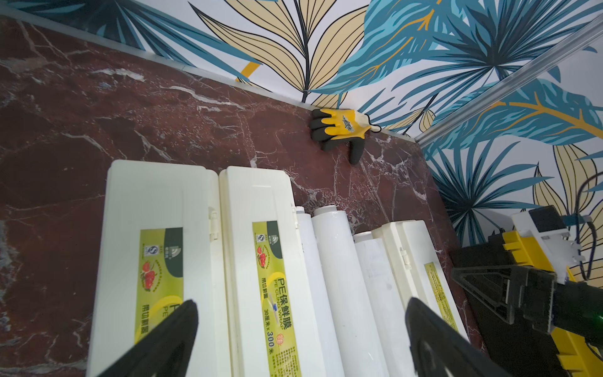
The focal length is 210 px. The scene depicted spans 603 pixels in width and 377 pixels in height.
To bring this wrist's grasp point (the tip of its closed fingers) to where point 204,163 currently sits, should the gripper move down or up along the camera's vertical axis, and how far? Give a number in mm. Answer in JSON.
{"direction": "up", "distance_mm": 85}

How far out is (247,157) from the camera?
0.358m

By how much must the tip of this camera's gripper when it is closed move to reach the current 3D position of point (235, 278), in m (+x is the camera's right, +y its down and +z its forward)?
(-0.059, 0.027, 0.098)

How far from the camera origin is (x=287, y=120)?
445mm

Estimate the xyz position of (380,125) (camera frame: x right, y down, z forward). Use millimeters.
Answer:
(261, -191, 688)

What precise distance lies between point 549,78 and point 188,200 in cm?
88.8

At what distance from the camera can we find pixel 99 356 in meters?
0.133

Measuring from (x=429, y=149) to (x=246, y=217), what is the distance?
32.07 inches

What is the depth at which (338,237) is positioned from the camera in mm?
319

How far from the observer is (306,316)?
215 mm

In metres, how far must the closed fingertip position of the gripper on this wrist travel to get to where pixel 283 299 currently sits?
0.126

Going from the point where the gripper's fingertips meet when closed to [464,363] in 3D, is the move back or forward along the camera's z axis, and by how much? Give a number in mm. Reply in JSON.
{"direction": "back", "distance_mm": 33}

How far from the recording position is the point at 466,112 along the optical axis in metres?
0.692

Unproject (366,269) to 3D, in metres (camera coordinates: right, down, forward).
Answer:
(0.105, 0.121, 0.337)

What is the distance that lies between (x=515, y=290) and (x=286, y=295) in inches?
11.30

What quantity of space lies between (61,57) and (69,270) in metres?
0.252

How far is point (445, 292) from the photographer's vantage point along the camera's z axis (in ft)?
1.177

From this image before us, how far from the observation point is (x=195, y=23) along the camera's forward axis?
13.08 inches

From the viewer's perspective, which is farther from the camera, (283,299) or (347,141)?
(347,141)

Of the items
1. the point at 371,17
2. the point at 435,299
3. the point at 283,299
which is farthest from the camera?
the point at 371,17

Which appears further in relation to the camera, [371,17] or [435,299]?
[371,17]

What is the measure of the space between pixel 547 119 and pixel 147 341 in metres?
0.879

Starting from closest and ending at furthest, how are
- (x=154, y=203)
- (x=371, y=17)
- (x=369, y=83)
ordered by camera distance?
(x=154, y=203)
(x=371, y=17)
(x=369, y=83)

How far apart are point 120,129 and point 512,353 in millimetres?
841

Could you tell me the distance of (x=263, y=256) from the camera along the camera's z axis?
21.4 centimetres

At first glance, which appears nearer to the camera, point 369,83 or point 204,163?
point 204,163

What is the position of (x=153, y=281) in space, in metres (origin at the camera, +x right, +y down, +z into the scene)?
(-0.112, 0.067, 0.161)
